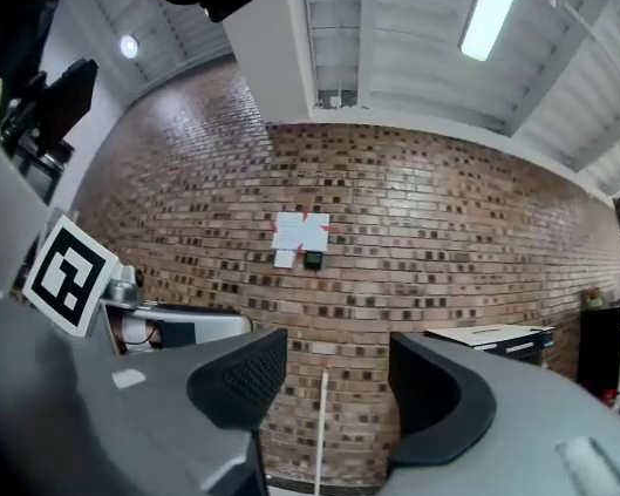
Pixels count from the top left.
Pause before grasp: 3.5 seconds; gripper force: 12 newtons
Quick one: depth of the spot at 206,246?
1.054 m from the camera.
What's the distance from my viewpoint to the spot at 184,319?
It's roughly 0.111 m from the lens.
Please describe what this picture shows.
The picture shows a wide-angle view past two dark gripper fingers toward a brick wall with white papers attached to it, beneath a white ceiling with a bright light fixture.
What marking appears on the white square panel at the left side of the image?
A black-and-white fiducial marker pattern
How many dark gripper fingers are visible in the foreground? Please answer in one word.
Two
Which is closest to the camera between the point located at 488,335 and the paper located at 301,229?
The point located at 488,335 is nearer.
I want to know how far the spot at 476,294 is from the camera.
That's 0.674 m.
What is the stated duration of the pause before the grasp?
The pause before the grasp lasts 3.5 seconds.
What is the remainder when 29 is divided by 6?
The remainder when 29 is divided by 6 is 5.
